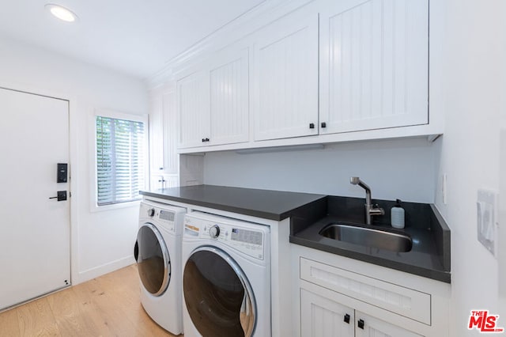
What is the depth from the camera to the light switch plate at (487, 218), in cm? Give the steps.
Opposite edges: (487, 189), (488, 251)
Real span parallel to the image plane ≈ 11.9 cm
Span in pixels = √((488 − 487)² + (251 − 189)²) = 62 px
Focal length ≈ 210 px
Distance = focal length × real span ÷ span in pixels = 210 × 11.9 ÷ 62 = 40.3 cm
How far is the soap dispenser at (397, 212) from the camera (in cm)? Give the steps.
Opposite edges: (397, 199), (397, 228)
Real span parallel to the image plane ≈ 18.0 cm
Span in pixels = 228 − 199 = 29 px
Distance = focal length × real span ÷ span in pixels = 210 × 18.0 ÷ 29 = 130.3 cm
